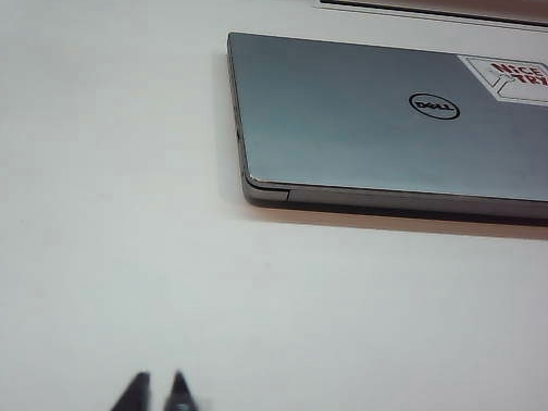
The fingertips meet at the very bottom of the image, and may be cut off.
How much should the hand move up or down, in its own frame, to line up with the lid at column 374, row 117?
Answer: Down 2.0 inches.
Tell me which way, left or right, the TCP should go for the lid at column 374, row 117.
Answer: Right.
